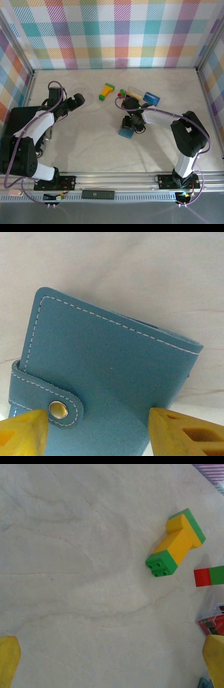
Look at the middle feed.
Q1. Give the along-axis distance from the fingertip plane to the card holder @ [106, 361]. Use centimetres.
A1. 0.6 cm.

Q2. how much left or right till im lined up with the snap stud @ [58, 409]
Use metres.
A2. 0.020 m to the left.

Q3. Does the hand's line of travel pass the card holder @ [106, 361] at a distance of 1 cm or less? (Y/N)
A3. N.

